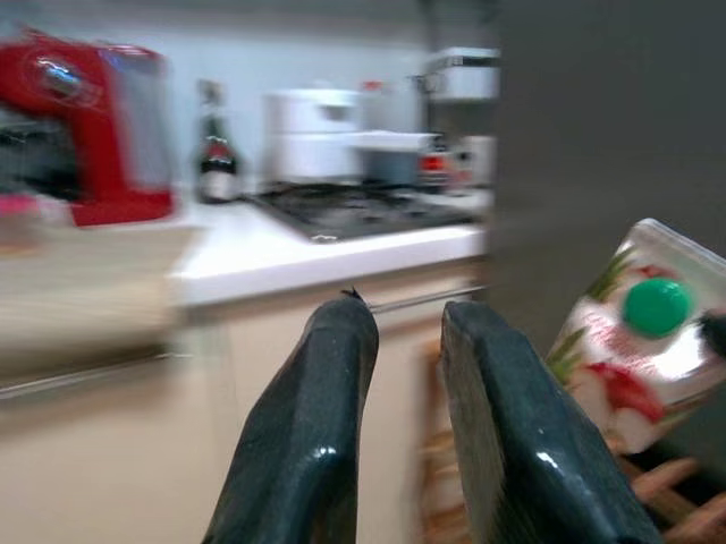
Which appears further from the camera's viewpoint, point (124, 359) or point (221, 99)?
point (221, 99)

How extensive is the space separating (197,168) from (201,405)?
1.791 feet

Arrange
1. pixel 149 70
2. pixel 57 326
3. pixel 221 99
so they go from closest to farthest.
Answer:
pixel 57 326
pixel 149 70
pixel 221 99

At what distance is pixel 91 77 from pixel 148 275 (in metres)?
0.424

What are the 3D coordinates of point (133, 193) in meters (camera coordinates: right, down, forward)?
(-0.411, -0.141, 0.816)

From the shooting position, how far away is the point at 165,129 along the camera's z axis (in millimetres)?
850

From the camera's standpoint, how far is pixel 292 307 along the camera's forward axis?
1.999ft

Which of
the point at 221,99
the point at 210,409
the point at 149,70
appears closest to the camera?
the point at 210,409

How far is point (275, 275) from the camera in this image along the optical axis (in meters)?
0.576

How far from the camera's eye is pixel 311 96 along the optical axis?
2.841 feet

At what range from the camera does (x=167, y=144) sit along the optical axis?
855 millimetres

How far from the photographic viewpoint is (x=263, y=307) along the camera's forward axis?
58.9cm

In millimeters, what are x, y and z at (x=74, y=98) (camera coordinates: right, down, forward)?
(-462, -277, 730)

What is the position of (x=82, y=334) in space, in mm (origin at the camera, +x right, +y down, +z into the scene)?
(-297, 65, 484)

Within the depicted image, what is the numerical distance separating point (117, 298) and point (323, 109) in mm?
542

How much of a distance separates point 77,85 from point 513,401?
86.9cm

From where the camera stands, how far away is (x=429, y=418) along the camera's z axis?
29.48 inches

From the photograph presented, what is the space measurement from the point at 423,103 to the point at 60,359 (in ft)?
2.872

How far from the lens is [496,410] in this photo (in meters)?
0.063

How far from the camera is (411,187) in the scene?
107.0 cm

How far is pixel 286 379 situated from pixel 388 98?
1035mm

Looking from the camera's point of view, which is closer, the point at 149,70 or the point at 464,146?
the point at 149,70

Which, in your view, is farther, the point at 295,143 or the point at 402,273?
the point at 295,143
